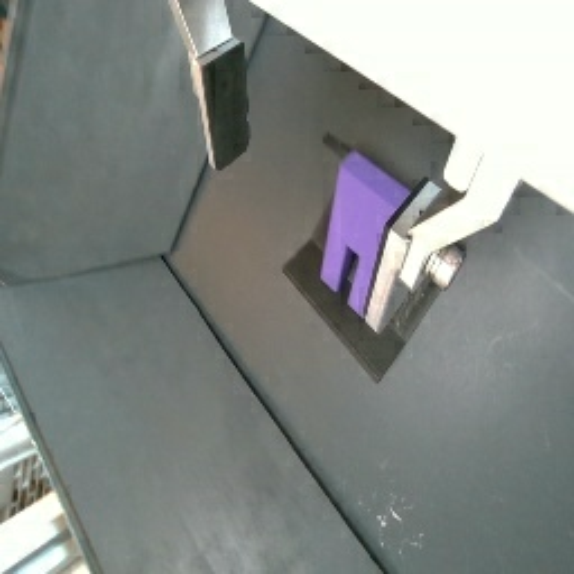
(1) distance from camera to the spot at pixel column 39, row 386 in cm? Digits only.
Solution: 40.3
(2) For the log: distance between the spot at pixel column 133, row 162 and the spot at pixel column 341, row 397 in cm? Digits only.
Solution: 31.4
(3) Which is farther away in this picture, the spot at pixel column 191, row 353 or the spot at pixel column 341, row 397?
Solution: spot at pixel column 191, row 353
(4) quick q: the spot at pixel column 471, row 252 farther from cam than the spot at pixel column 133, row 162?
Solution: No
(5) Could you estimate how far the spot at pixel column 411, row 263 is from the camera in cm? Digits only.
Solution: 10.8
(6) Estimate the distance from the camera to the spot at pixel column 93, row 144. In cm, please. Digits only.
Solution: 40.1
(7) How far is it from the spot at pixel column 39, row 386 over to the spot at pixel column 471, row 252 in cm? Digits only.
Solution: 46.8
